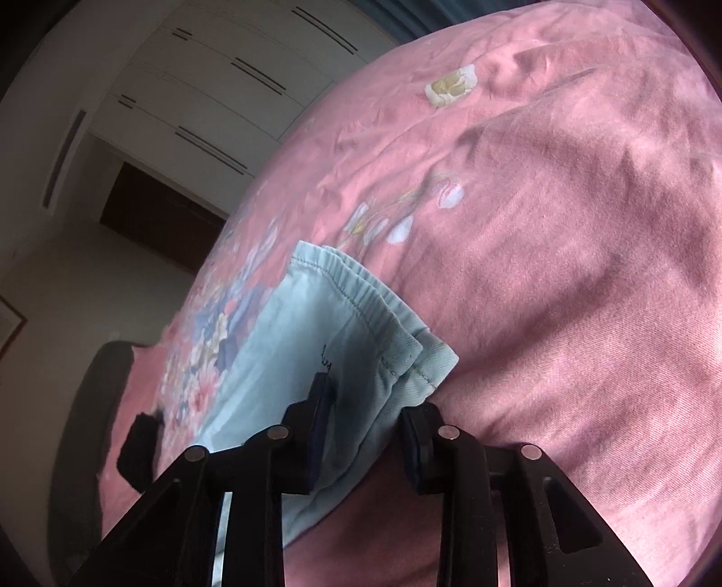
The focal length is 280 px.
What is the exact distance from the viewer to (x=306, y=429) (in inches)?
3.09

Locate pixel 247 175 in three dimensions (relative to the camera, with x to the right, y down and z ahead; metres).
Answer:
(-0.972, -1.152, 2.050)

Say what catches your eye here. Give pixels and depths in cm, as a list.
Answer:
- stacked cuffs [361,316]: 13.3 cm

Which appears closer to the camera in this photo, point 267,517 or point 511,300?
point 267,517

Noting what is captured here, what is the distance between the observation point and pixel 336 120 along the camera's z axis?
0.40 meters

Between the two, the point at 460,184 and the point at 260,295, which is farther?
the point at 260,295

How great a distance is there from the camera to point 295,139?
682 millimetres

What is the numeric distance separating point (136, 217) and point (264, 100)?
7.416 ft

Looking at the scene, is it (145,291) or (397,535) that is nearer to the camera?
(397,535)

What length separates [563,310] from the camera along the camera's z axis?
68mm

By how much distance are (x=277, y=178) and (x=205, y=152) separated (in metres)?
1.98

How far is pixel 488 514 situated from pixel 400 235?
0.455ft

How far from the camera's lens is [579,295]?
0.07 m

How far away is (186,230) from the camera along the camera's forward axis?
2.91m

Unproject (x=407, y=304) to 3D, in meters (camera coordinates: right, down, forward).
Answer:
(0.021, -0.003, 0.125)

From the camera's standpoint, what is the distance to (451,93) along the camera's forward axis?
17.8 cm

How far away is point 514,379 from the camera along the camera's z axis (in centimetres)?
7.4
